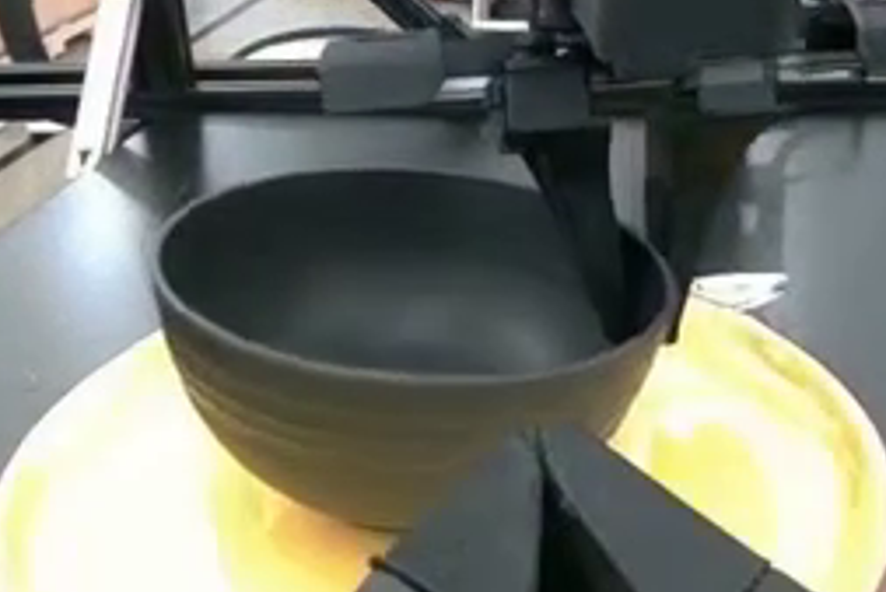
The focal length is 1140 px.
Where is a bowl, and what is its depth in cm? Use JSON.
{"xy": [386, 338], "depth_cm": 37.7}
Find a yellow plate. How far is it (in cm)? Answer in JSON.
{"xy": [159, 572], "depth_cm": 32.0}
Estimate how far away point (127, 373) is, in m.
0.404
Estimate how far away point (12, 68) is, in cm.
82.7
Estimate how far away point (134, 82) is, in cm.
74.9
